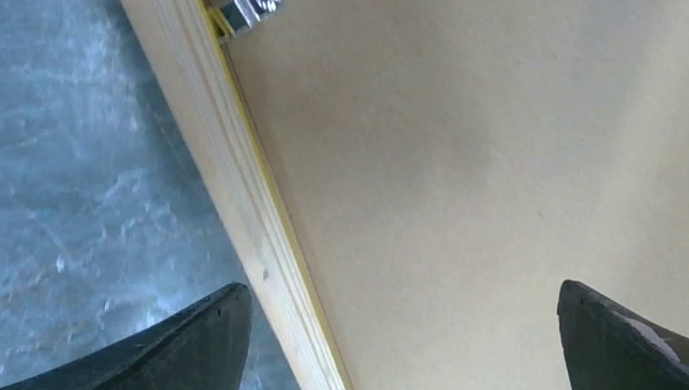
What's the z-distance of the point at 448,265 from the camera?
Roughly 18.9 centimeters
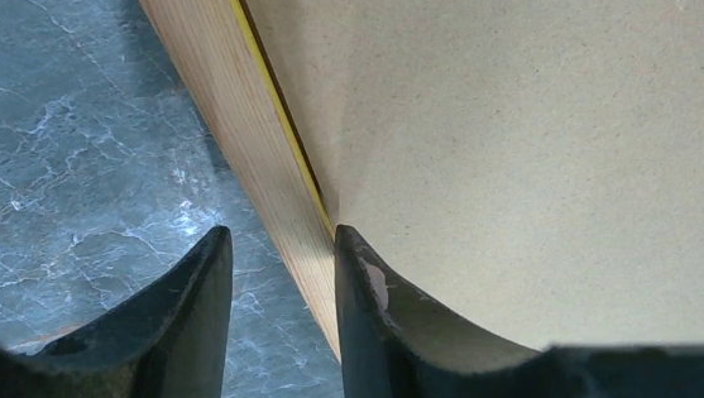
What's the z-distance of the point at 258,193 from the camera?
Roughly 14.6 centimeters
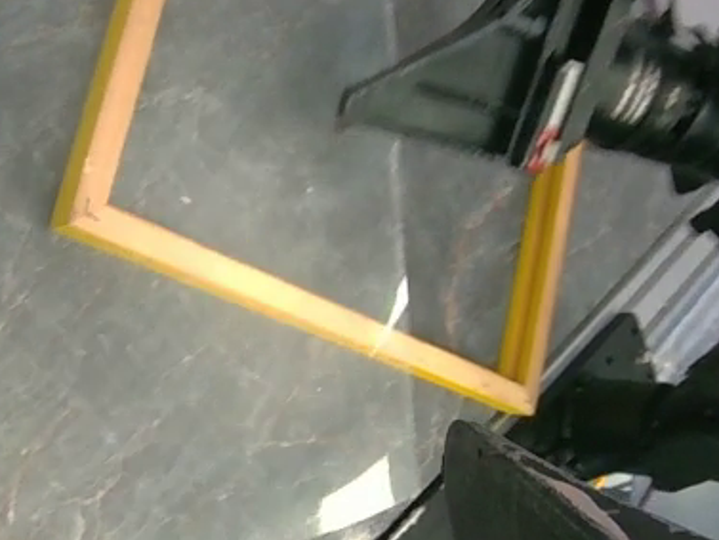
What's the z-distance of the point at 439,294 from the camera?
Roughly 52.0 centimeters
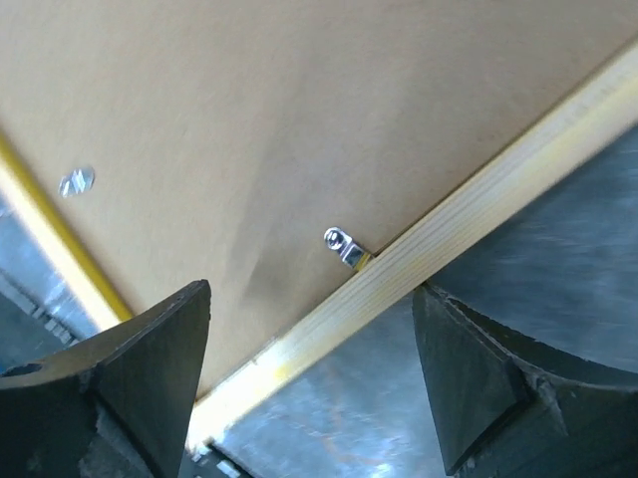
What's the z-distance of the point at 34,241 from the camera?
Roughly 23.3 centimeters
